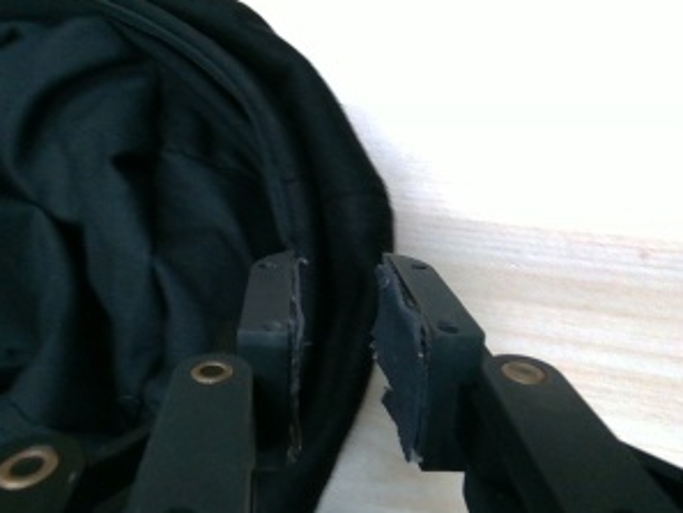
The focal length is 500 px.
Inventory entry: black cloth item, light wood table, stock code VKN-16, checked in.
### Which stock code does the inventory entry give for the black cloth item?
The stock code given is VKN-16.

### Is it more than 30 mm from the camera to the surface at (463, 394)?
Yes.

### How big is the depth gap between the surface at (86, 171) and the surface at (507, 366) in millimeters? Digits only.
77

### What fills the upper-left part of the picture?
It is a piece of dark, wrinkled fabric.

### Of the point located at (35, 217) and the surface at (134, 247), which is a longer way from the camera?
point located at (35, 217)

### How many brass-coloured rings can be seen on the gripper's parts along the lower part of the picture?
Three rings

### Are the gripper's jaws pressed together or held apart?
Held apart

